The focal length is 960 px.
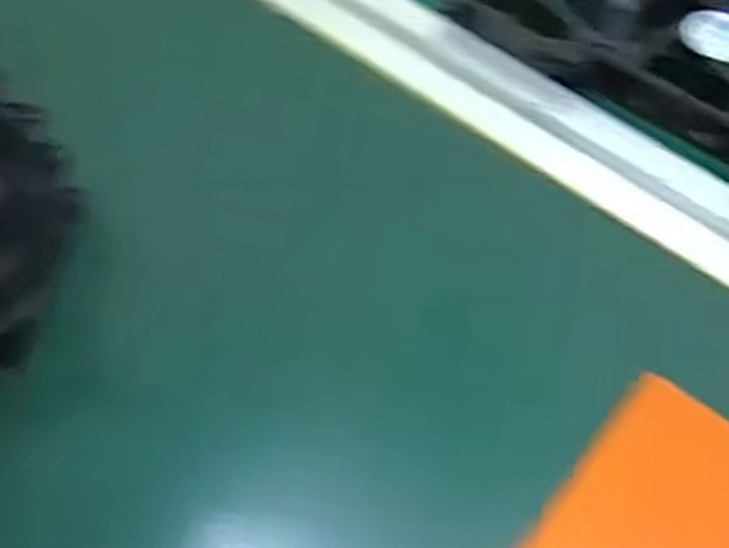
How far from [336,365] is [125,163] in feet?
0.55

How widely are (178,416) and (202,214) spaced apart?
0.366 ft

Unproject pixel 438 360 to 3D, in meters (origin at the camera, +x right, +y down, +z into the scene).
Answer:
(0.045, 0.052, 0.583)

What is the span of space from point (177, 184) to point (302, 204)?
73 mm

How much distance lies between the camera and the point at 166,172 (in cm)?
52.3

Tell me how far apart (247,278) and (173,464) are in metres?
0.11

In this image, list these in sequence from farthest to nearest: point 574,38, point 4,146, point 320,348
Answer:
point 320,348 > point 574,38 > point 4,146

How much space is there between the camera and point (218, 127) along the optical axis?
0.53 meters

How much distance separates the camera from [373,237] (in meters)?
0.57

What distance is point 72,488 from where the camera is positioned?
0.51m

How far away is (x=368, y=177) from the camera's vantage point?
0.57 metres

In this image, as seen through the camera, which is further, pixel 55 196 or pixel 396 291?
pixel 396 291

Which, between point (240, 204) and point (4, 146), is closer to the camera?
point (4, 146)

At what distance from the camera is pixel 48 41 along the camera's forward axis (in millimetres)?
486

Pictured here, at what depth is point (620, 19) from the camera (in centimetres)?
41.4

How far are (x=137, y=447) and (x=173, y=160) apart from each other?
155mm

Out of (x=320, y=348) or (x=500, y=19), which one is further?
(x=320, y=348)

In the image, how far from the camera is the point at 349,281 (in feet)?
1.87

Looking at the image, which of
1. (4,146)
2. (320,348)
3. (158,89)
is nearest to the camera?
(4,146)

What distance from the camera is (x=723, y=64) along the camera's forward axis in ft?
1.29

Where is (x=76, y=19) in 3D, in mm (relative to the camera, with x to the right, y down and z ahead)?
(-145, -129, 491)

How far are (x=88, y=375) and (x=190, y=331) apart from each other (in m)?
0.06

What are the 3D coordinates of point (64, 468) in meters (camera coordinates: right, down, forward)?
(-0.151, 0.098, 0.509)
